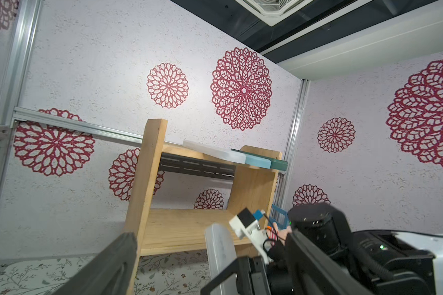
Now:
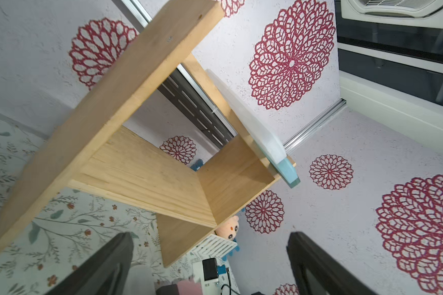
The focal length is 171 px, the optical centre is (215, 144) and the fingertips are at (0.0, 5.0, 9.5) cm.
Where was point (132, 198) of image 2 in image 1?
[183, 245]
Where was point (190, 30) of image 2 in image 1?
[157, 137]
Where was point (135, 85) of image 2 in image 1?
[147, 176]
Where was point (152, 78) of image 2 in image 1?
[152, 168]
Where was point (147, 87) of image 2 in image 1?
[152, 174]
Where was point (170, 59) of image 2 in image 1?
[156, 154]
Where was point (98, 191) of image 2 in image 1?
[159, 249]
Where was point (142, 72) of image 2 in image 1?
[148, 168]
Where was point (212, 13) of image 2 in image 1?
[162, 124]
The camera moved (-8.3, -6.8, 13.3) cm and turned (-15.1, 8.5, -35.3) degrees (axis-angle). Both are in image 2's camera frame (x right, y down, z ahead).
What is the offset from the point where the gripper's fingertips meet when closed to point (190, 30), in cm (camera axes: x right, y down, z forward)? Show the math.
Same point in image 1: (157, 137)
Lens distortion: small
Without the rotation = (157, 137) rotated by (15.1, -8.5, 35.3) degrees = (155, 45)
Disparity in x = 155 − 190 = -35 px
Pixels from centre = 155 − 215 = -60 px
Depth = (focal length × move right − pixels from centre × move ahead) / disparity = (171 × (-8.3) − (-60) × 13.3) / (-35) = (-1419.3 − (-798)) / (-35) = -621.3 / (-35) = 17.8 cm
Right of the camera ≈ -2.6 cm
Down from the camera ≈ -11.2 cm
Offset = (right, down, depth) − fingertips = (-2.6, -11.2, 17.8) − (0.0, 5.0, 9.5) = (-2.6, -16.2, 8.3) cm
Between the fingers? no
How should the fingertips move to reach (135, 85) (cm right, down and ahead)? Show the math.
Same point in image 1: (147, 176)
Lens distortion: small, but non-square pixels can throw off triangulation
Depth by eye ≈ 19.7 cm
Right of the camera ≈ -9.1 cm
Down from the camera ≈ -6.4 cm
Offset = (right, down, depth) − fingertips = (-9.1, -6.4, 19.7) − (0.0, 5.0, 9.5) = (-9.1, -11.4, 10.2) cm
Between the fingers? no
